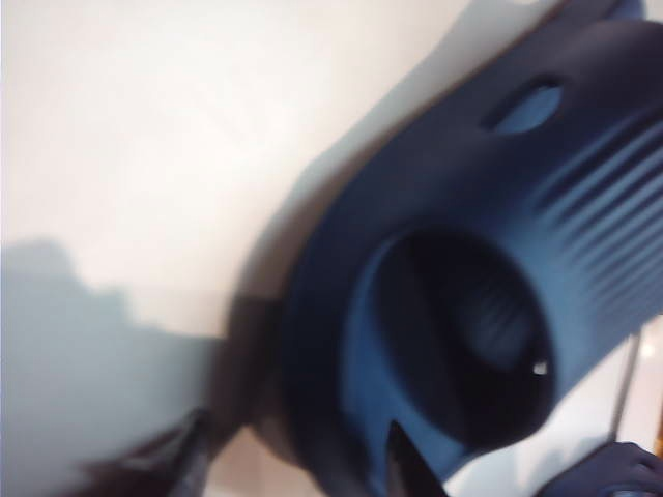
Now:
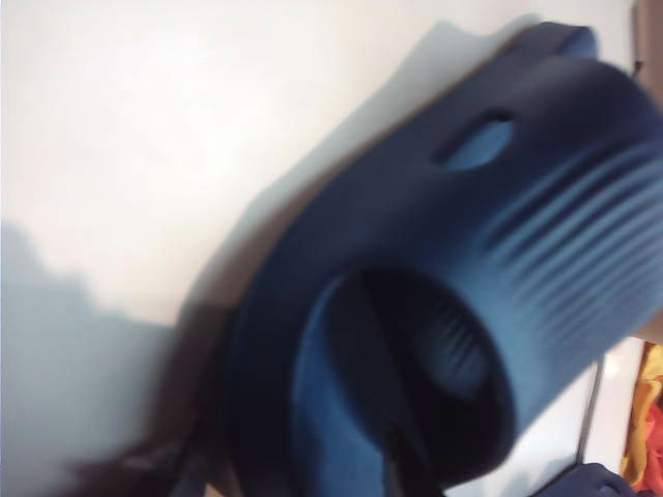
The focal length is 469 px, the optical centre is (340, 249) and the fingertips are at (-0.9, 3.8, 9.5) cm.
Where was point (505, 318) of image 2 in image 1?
[553, 279]
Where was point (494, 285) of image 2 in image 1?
[544, 245]
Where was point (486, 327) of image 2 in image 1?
[534, 287]
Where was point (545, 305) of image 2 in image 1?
[593, 268]
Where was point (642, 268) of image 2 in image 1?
out of view
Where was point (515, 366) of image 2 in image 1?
[561, 327]
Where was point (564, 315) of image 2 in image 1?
[611, 278]
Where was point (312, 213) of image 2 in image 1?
[360, 182]
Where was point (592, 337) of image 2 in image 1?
[636, 302]
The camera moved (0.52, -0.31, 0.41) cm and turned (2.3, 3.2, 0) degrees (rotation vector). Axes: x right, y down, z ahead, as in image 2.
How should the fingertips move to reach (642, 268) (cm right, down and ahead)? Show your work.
Same point in image 1: out of view, so can't triangulate
Depth ≈ 13.7 cm
Right of the camera = (x - centre x) × depth / focal length = (642 - 340) × 13.7 / 469 = 8.8 cm
Down from the camera = (y - centre y) × depth / focal length = (268 - 249) × 13.7 / 469 = 0.6 cm
Offset = (right, down, depth) - fingertips = (8.8, 0.6, 13.7) - (-0.9, 3.8, 9.5) = (9.7, -3.2, 4.2) cm
Between the fingers? no
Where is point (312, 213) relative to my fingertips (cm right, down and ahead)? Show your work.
Same point in image 1: (360, 182)
Lens distortion: small
Without the rotation = (360, 182) rotated by (-2.3, -3.2, 0) degrees = (334, 201)
Parallax in x = 334 - 312 = 22 px
Pixels from centre = 334 - 340 = -6 px
Depth = (focal length × move right - pixels from centre × move ahead) / parallax = (469 × 0.52 - (-6) × 0.41) / 22 = (243.88 - (-2.46)) / 22 = 246.34 / 22 = 11.2 cm
Right of the camera = (x - centre x) × depth / focal length = (312 - 340) × 11.2 / 469 = -0.7 cm
Down from the camera = (y - centre y) × depth / focal length = (213 - 249) × 11.2 / 469 = -0.9 cm
Offset = (right, down, depth) - fingertips = (-0.7, -0.9, 11.2) - (-0.9, 3.8, 9.5) = (0.2, -4.7, 1.7) cm
Between the fingers? no
